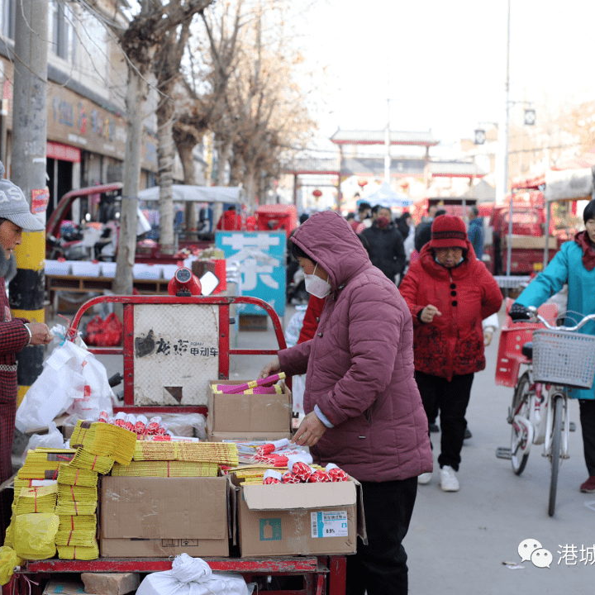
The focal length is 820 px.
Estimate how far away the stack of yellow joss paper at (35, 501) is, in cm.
296.5
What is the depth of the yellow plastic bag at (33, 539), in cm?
290.0
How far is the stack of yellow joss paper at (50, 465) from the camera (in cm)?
318.2
